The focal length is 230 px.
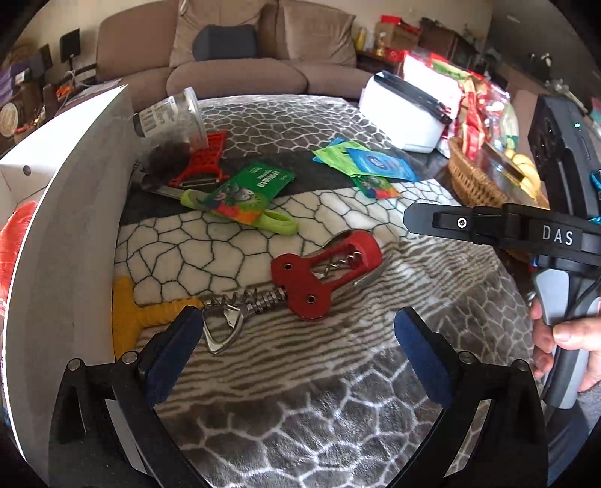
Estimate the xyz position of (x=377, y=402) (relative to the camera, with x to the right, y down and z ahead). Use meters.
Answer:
(0.055, 0.113, 0.127)

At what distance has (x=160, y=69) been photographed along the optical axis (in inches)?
31.80

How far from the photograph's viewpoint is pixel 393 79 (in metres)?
0.37

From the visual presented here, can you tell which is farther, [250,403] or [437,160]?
[437,160]

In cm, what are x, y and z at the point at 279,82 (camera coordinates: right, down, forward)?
(-8.8, -70.6, 84.5)

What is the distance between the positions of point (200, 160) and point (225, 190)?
0.09 metres

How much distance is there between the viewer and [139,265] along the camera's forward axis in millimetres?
165

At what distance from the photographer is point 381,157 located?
33.5 centimetres

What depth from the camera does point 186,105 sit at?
0.20 m

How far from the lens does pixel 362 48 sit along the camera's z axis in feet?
4.42

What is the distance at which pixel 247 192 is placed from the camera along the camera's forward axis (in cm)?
21.6

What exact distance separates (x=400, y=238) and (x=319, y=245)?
94mm

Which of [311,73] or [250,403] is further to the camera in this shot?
[311,73]

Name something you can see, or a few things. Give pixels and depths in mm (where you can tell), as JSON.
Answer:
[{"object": "green packet", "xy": [248, 192], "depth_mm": 218}, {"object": "red corkscrew", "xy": [323, 274], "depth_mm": 179}, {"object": "white box", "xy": [68, 263]}, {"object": "yellow handle", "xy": [139, 319], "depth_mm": 131}, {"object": "red twine ball", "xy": [11, 240]}, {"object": "red peeler", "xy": [203, 161], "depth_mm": 258}]

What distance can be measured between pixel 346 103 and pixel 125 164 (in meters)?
0.53

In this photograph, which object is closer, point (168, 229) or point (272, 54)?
point (168, 229)

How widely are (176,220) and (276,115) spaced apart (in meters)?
0.31

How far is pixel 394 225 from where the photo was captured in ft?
0.80
